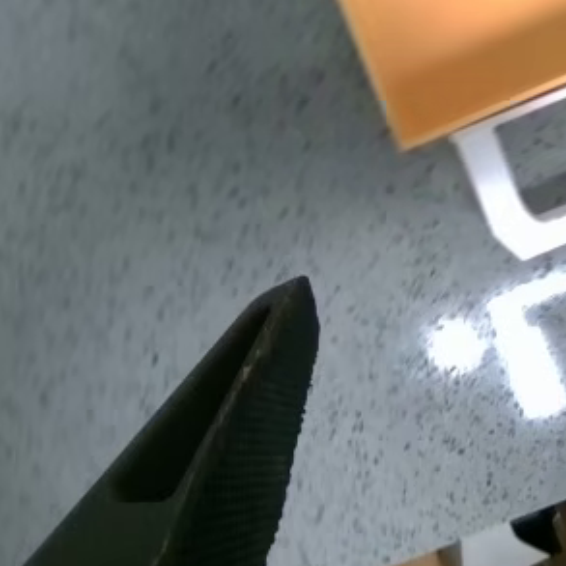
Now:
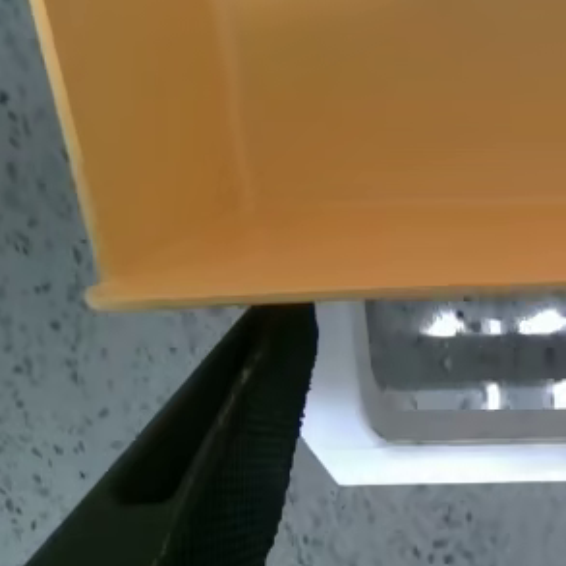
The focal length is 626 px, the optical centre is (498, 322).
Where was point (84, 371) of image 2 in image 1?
[320, 263]
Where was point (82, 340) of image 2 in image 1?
[314, 242]
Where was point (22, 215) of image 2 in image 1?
[261, 170]
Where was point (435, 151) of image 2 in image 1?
[495, 38]
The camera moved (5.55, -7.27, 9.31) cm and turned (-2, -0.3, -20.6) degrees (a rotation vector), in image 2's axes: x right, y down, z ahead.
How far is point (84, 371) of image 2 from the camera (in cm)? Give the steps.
Same point in image 1: (320, 263)
Lens distortion: small
Corrected for the turn = (320, 263) rotated by (2, 0.3, 20.6) degrees = (359, 183)
Disparity in x = 359 - 84 = 275 px
Pixels from centre = 359 - 498 = -139 px
Depth = (focal length * move right - pixels from centre * move ahead) / disparity = (626 * 5.55 - (-139) * 9.31) / 275 = (3474.3 - (-1294.09)) / 275 = 4768.39 / 275 = 17.3 cm
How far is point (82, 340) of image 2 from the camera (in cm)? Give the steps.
Same point in image 1: (314, 242)
Lens distortion: small
Corrected for the turn = (314, 242) rotated by (2, 0.3, 20.6) degrees = (360, 161)
Disparity in x = 360 - 82 = 278 px
Pixels from centre = 360 - 498 = -138 px
Depth = (focal length * move right - pixels from centre * move ahead) / disparity = (626 * 5.55 - (-138) * 9.31) / 278 = (3474.3 - (-1284.78)) / 278 = 4759.08 / 278 = 17.1 cm
